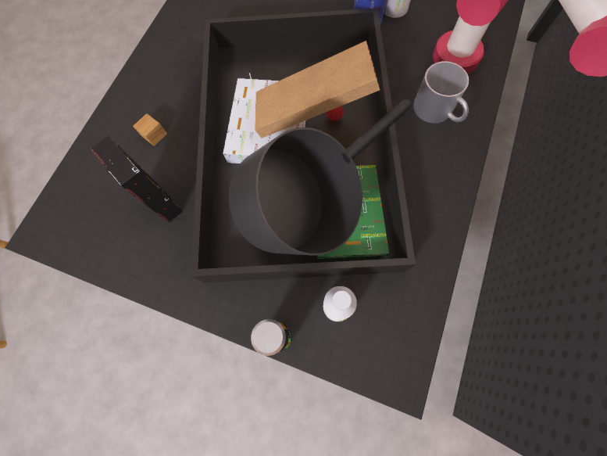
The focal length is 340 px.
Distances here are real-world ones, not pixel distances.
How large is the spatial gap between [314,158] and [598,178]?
0.73m

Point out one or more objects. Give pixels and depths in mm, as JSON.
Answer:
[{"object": "box", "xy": [315, 90], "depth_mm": 649}, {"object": "bottle", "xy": [339, 303], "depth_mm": 542}, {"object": "ball", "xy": [335, 113], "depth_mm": 748}, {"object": "can", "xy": [270, 337], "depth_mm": 517}]

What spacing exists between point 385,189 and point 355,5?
1.529ft

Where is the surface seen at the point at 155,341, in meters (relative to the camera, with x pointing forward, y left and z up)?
(1.275, 0.550, -0.422)

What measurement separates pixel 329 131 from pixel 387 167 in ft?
0.52

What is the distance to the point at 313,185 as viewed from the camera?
0.67 metres

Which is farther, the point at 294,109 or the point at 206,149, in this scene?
the point at 206,149

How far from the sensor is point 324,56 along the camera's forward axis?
838mm

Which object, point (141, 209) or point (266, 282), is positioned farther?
point (141, 209)

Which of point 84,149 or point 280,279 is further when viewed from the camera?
point 84,149

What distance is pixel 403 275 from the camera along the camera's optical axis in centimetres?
67.1

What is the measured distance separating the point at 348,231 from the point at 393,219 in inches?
6.39

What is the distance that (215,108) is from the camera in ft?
2.60

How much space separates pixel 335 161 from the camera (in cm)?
60.5

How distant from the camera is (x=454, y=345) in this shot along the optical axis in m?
1.23

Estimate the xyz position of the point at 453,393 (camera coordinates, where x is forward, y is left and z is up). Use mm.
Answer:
(1183, -522, -575)

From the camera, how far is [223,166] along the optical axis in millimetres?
756

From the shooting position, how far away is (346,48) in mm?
843
